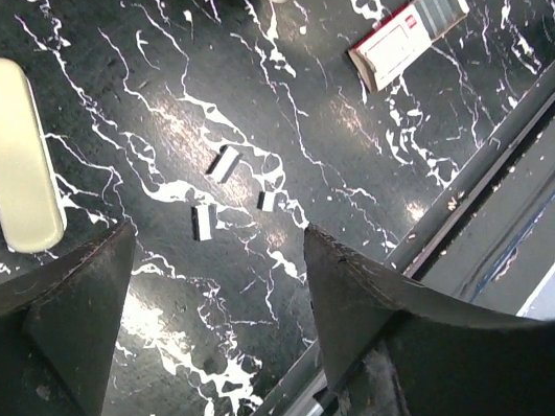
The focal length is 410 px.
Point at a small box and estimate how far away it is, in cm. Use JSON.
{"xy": [409, 30], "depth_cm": 33.0}
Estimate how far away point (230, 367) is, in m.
0.313
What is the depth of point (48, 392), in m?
0.079
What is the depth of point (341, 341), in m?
0.105
